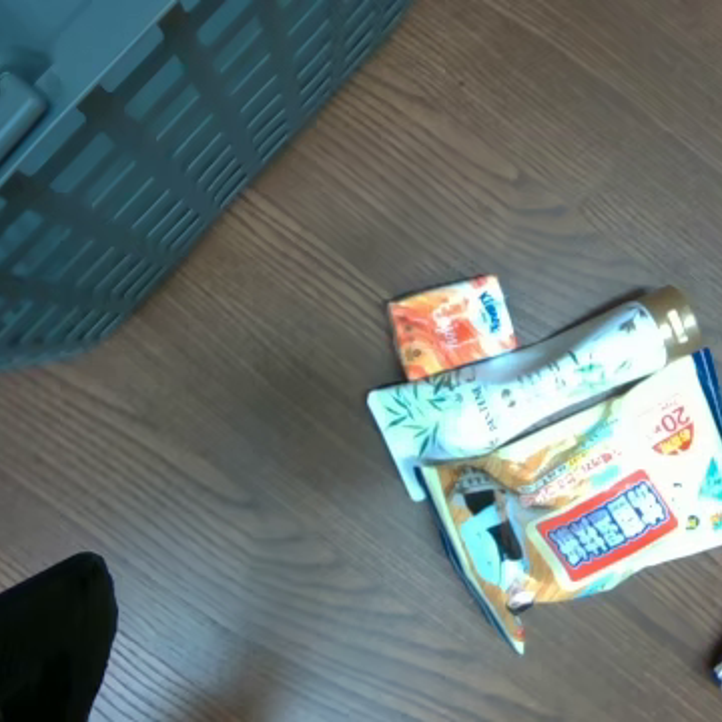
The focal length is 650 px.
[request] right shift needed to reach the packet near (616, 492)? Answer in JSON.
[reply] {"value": true}
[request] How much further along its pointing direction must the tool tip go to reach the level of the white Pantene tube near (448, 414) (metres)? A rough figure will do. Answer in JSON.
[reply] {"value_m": 0.28}
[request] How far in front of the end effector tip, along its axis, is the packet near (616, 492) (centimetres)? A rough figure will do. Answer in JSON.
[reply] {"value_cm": 27}
